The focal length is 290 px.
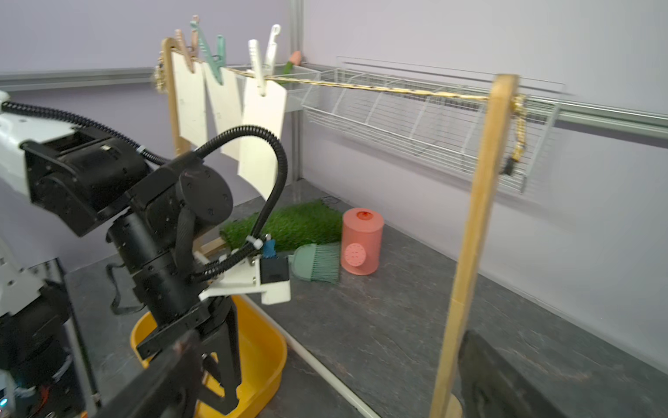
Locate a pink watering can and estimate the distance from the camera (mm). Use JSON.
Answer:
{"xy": [361, 241], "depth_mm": 656}

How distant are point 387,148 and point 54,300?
743 mm

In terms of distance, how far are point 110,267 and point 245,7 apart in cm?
71.5

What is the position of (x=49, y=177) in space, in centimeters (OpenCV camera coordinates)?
(-23.8, -2.5, 23.8)

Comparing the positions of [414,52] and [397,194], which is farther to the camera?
[397,194]

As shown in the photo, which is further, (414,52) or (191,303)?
(414,52)

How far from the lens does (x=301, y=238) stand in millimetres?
768

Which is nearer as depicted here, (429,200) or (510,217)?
(510,217)

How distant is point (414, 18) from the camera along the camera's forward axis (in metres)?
0.646

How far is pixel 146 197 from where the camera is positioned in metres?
0.260

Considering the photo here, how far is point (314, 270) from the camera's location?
700 millimetres

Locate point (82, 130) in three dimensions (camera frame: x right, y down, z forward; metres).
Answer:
(-0.252, -0.074, 0.282)

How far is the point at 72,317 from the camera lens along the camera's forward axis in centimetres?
55.4

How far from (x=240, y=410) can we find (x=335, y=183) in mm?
706

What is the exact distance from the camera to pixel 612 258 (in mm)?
557

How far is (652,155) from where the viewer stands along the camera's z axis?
47.1 cm

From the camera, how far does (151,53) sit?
2.195ft

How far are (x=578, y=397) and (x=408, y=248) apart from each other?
0.394m
